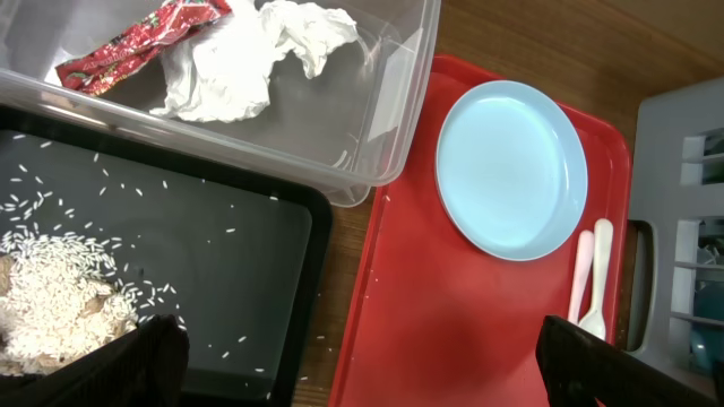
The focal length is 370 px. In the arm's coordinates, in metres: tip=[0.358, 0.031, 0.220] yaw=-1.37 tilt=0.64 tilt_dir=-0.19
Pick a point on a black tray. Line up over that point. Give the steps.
Black tray: pixel (242, 277)
Spot straight below the gripper: (287, 276)
Offset right in the picture ≈ -0.037 m
Offset up in the picture ≈ -0.001 m
Picture right, in the arm's axes = (cos(yaw), sin(yaw)) = (cos(-1.37), sin(-1.37)) = (0.199, -0.980)
Picture up, in the arm's axes = (-sin(yaw), cos(yaw)) = (0.980, 0.199)
Move = offset right × picture right + offset up × picture up = -0.037 × (0.199, -0.980) + (-0.001) × (0.980, 0.199) = (-0.008, 0.036) m
New position = tip + move = (0.358, 0.031) + (-0.008, 0.036) = (0.350, 0.067) m
Distance to move = √((-0.008)² + 0.036²) = 0.037 m
Already lined up (within 0.02 m)? 0.037 ≥ 0.02, so no
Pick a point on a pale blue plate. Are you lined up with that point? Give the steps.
Pale blue plate: pixel (511, 171)
Spot straight below the gripper: (287, 276)
Offset right in the picture ≈ 0.230 m
Offset up in the picture ≈ 0.108 m
Picture right, in the arm's axes = (cos(yaw), sin(yaw)) = (cos(-1.37), sin(-1.37)) = (0.199, -0.980)
Picture up, in the arm's axes = (-sin(yaw), cos(yaw)) = (0.980, 0.199)
Move = offset right × picture right + offset up × picture up = 0.230 × (0.199, -0.980) + 0.108 × (0.980, 0.199) = (0.152, -0.204) m
New position = tip + move = (0.358, 0.031) + (0.152, -0.204) = (0.510, -0.173) m
Distance to move = √(0.152² + (-0.204)²) = 0.254 m
Lined up (within 0.02 m)? 0.254 ≥ 0.02, so no
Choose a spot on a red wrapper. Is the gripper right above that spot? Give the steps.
Red wrapper: pixel (88, 74)
Spot straight below the gripper: (287, 276)
Offset right in the picture ≈ -0.151 m
Offset up in the picture ≈ 0.148 m
Picture right, in the arm's axes = (cos(yaw), sin(yaw)) = (cos(-1.37), sin(-1.37)) = (0.199, -0.980)
Picture up, in the arm's axes = (-sin(yaw), cos(yaw)) = (0.980, 0.199)
Move = offset right × picture right + offset up × picture up = -0.151 × (0.199, -0.980) + 0.148 × (0.980, 0.199) = (0.115, 0.177) m
New position = tip + move = (0.358, 0.031) + (0.115, 0.177) = (0.473, 0.208) m
Distance to move = √(0.115² + 0.177²) = 0.211 m
Lined up (within 0.02 m)? 0.211 ≥ 0.02, so no
